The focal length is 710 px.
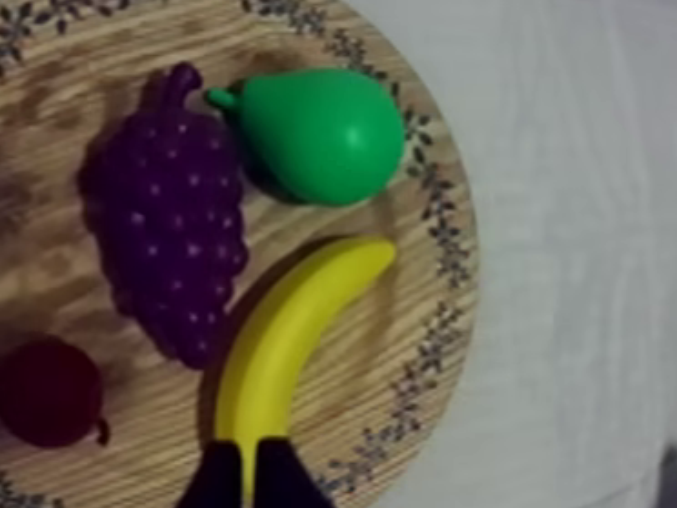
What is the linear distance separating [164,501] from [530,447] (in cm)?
23.9

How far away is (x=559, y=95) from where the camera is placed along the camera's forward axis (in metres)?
0.48

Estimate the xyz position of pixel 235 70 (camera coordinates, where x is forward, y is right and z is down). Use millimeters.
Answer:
(375, -55, -101)

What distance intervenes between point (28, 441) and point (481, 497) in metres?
0.28

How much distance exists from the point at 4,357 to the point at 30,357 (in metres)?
0.02

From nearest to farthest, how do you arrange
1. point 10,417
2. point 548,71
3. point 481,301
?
1. point 10,417
2. point 481,301
3. point 548,71

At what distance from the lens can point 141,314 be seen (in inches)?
12.66

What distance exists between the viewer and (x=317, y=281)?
1.181 feet

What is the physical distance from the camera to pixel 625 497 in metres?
0.47

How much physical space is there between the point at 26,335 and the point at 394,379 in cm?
20.2

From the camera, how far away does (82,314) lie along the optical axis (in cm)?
33.5

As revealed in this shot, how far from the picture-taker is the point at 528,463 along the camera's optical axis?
44.0 cm

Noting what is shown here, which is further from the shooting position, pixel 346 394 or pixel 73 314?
pixel 346 394

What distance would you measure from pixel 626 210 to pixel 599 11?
15.6 centimetres

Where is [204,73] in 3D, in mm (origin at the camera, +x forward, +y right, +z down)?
(368, -71, -98)

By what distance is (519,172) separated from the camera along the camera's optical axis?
454 mm

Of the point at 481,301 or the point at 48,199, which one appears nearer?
the point at 48,199

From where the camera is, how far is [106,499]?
33.2cm

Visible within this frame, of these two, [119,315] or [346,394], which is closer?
[119,315]

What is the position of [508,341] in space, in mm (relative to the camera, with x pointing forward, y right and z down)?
(438, 109, 54)

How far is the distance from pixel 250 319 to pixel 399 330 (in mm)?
91

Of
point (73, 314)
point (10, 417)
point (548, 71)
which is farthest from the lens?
point (548, 71)

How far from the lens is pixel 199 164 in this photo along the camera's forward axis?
319 millimetres
